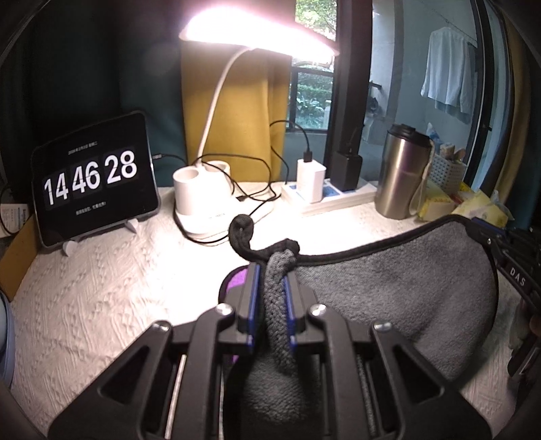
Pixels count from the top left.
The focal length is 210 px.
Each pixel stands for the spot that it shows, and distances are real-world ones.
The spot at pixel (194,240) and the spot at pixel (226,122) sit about 18 cm from each other.
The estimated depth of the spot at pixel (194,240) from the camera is 27 cm.
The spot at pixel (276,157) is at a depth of 36 cm.
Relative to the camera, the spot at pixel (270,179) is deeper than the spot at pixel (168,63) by 14 cm.
